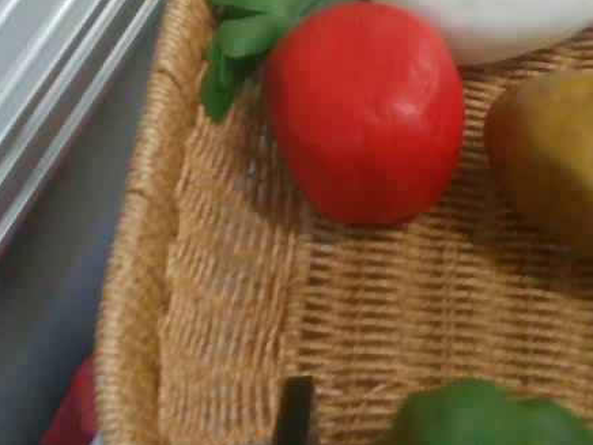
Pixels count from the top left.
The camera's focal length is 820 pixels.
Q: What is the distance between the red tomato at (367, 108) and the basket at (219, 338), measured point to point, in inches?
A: My estimate is 3.8 inches.
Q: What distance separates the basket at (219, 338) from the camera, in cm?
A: 29.0 centimeters from the camera.
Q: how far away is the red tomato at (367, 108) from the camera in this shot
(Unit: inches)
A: The depth is 10.6 inches.
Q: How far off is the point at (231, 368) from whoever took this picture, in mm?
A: That's 287 millimeters.
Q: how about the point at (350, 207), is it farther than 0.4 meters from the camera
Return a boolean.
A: False
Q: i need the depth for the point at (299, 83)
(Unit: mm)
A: It's roughly 279 millimeters from the lens.
